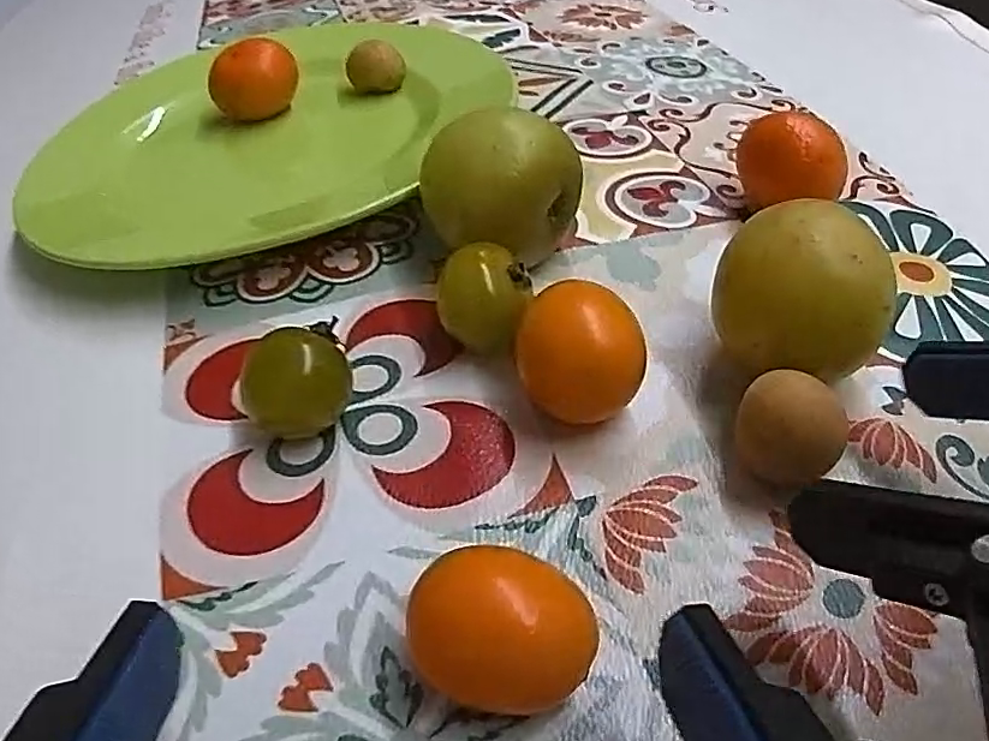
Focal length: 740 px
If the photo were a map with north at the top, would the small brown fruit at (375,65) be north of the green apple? Yes.
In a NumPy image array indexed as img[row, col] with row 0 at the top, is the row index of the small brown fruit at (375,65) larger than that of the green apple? No.
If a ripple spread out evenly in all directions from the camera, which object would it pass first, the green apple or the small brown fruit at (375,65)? The green apple.
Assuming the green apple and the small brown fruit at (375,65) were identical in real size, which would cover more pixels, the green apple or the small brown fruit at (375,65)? The green apple.
